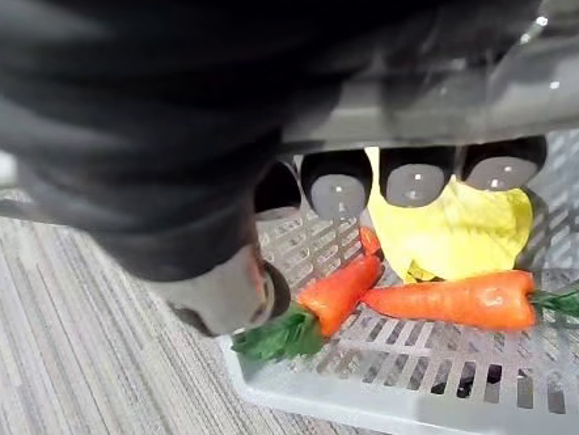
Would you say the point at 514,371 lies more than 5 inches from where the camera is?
Yes.
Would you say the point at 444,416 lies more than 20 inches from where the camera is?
No.
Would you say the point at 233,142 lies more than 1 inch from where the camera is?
Yes.
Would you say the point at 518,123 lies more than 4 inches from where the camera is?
No.
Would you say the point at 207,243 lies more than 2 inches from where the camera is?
Yes.
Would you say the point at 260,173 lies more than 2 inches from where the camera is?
Yes.
